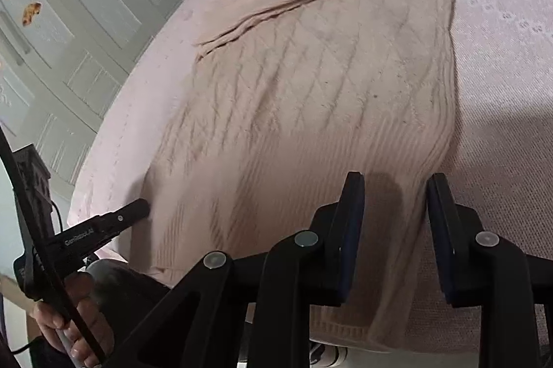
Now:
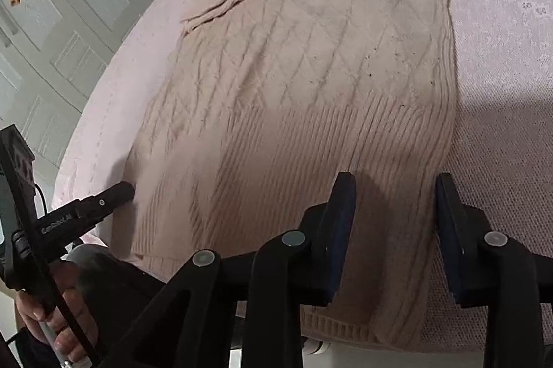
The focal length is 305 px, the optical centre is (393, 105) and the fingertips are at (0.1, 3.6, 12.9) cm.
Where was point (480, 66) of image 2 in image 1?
[479, 86]
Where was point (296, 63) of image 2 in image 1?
[308, 88]
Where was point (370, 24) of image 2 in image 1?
[375, 49]
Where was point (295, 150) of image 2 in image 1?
[309, 171]
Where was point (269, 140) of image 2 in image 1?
[285, 161]
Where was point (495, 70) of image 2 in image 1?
[493, 89]
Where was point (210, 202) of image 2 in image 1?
[230, 219]
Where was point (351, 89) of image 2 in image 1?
[359, 112]
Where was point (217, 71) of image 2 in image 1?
[233, 95]
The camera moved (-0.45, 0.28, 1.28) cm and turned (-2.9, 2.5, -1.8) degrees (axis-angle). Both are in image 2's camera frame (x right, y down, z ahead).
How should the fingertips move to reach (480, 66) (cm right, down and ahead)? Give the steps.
Same point in image 1: (479, 86)
Lens distortion: small
Without the rotation = (479, 86) rotated by (2.9, -2.5, 1.8) degrees = (466, 73)
Parallax in x = 466 - 480 = -14 px
Pixels from centre = 466 - 393 = 73 px
Depth = (focal length * move right - pixels from centre * move ahead) / parallax = (305 * (-0.45) - 73 * 1.28) / (-14) = (-137.25 - 93.44) / (-14) = -230.69 / (-14) = 16.5 cm
Right of the camera ≈ 4.8 cm
Down from the camera ≈ -2.2 cm
Offset = (right, down, depth) - fingertips = (4.8, -2.2, 16.5) - (0.1, 3.6, 12.9) = (4.7, -5.8, 3.6) cm
Would closing now pinch that exact spot? no
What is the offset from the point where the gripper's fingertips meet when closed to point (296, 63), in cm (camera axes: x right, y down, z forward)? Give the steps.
Same point in image 1: (308, 88)
Lens distortion: small
Without the rotation = (308, 88) rotated by (2.9, -2.5, 1.8) degrees = (294, 69)
Parallax in y = 69 - 63 = 6 px, too small to triangulate
Depth by eye ≈ 20.0 cm
Right of the camera ≈ -6.6 cm
Down from the camera ≈ -2.9 cm
Offset = (right, down, depth) - fingertips = (-6.6, -2.9, 20.0) - (0.1, 3.6, 12.9) = (-6.7, -6.5, 7.1) cm
Would closing now pinch that exact spot? no
